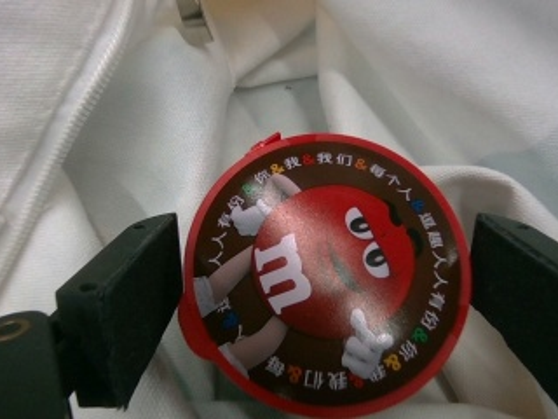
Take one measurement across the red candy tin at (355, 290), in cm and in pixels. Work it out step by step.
Real size ≈ 6.3 cm
Opposite edges: (198, 211), (455, 340)
Size in the image = √((455 − 198)² + (340 − 211)²) = 288 px
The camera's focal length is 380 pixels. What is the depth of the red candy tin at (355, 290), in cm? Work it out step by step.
Depth = focal length × real size ÷ size in the image = 380 × 6.3 ÷ 288 = 8.3 cm
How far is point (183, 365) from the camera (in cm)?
10.7
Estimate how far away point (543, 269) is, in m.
0.068
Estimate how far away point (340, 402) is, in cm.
7.5
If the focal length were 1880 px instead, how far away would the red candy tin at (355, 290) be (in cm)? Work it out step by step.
Depth = focal length × real size ÷ size in the image = 1880 × 6.3 ÷ 288 = 41.1 cm
